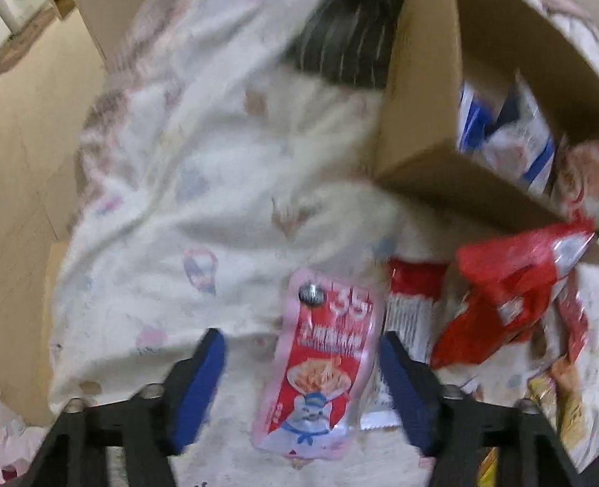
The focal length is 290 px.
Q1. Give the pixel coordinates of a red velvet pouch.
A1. I'd need a view that shows the red velvet pouch, and this one doesn't.

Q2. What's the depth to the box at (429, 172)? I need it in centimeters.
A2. Roughly 13.6 cm from the viewpoint.

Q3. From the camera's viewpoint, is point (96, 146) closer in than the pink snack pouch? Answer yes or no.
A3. No

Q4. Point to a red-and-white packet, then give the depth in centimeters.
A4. (411, 307), 15.9 cm

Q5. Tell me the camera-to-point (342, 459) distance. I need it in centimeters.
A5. About 13.5 cm.

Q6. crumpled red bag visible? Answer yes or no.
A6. Yes

